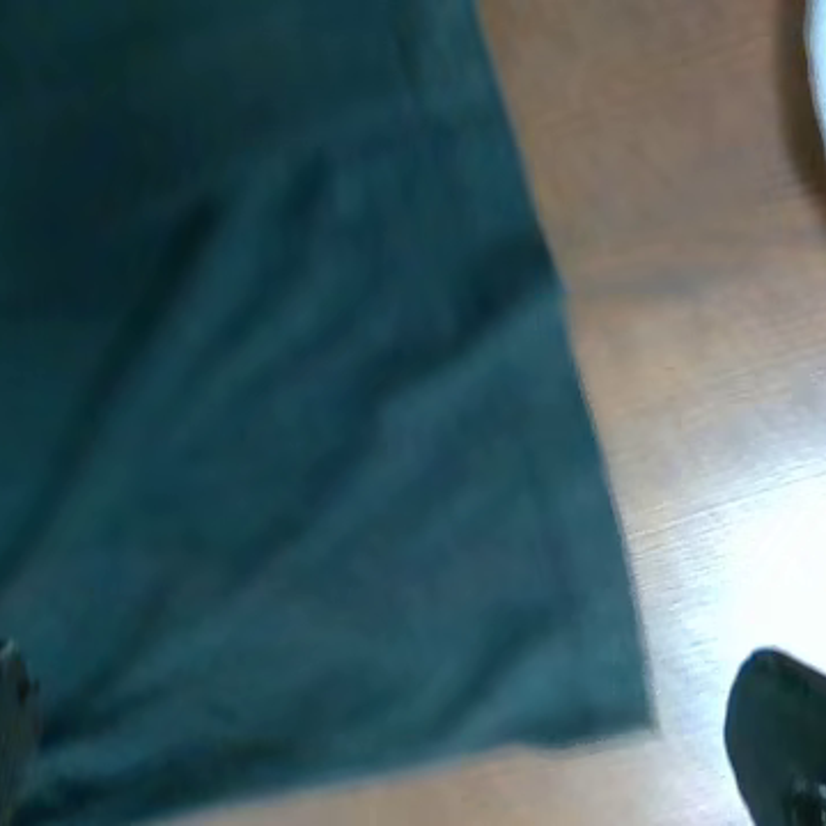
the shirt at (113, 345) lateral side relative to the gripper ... left
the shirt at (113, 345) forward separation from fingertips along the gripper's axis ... 17.9 cm
